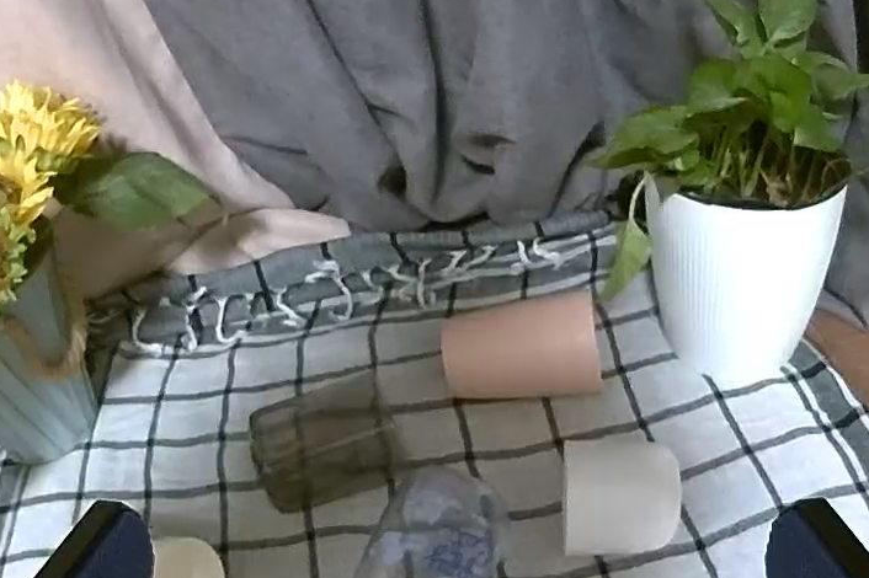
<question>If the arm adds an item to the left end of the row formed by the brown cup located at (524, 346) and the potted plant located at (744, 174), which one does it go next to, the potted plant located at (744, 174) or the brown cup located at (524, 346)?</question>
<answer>the brown cup</answer>
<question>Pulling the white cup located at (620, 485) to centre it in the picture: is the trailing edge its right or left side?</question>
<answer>right</answer>
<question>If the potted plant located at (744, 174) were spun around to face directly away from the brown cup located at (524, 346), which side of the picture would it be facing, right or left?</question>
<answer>right</answer>
